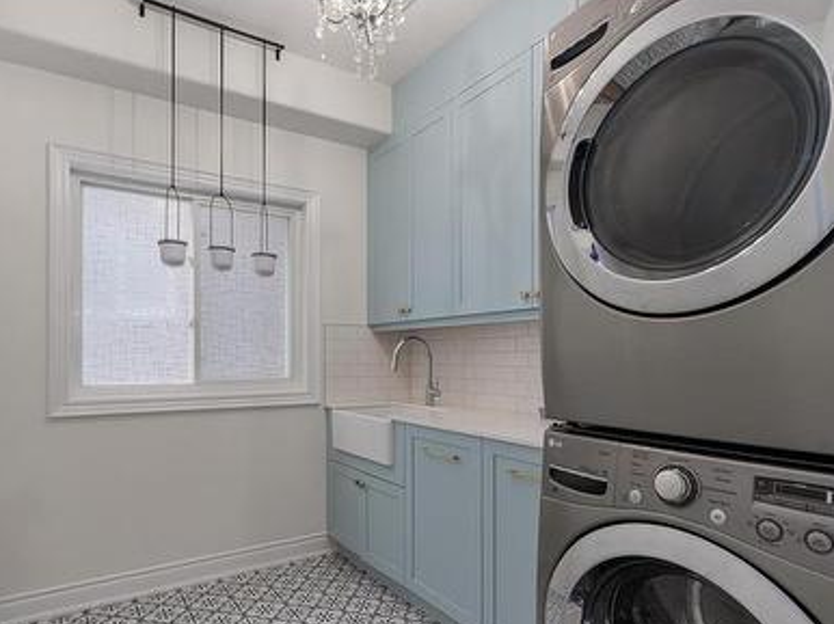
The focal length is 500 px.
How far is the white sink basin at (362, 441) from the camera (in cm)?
243.7
